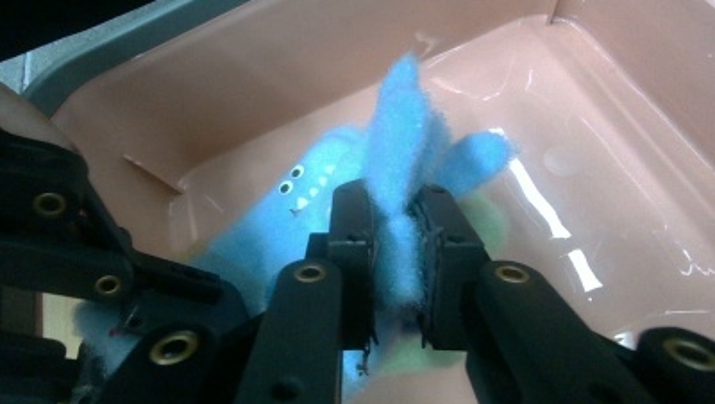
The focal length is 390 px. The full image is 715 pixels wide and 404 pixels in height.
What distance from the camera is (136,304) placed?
81 mm

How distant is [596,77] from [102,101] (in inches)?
9.10

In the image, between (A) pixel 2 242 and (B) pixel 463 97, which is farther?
(B) pixel 463 97

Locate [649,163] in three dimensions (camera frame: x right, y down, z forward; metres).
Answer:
(0.130, -0.017, 0.174)

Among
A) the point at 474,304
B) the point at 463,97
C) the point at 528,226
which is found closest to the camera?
the point at 474,304

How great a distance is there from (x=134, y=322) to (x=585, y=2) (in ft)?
0.757

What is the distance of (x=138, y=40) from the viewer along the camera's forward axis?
0.499 ft

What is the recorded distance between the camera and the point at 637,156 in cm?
17.6

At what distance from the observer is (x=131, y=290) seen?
0.081 meters

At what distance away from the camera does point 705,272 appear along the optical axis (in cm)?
15.6

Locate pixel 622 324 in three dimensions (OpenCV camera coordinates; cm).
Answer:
(10.5, 4.8, 15.5)

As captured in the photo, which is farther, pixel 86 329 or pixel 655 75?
pixel 655 75

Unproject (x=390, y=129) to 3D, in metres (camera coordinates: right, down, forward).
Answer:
(0.009, -0.019, 0.100)

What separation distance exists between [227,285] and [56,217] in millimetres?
40

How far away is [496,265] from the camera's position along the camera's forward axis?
0.074m

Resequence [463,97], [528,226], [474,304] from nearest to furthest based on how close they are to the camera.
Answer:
[474,304] < [528,226] < [463,97]

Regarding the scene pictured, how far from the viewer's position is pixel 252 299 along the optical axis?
3.99 inches

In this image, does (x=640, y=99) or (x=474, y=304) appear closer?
(x=474, y=304)

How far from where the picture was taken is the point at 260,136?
21.9 cm

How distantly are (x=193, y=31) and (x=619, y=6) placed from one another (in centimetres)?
18.9

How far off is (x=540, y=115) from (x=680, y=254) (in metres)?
0.083

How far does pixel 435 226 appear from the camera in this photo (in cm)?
8.2

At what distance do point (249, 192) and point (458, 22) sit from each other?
0.142 metres
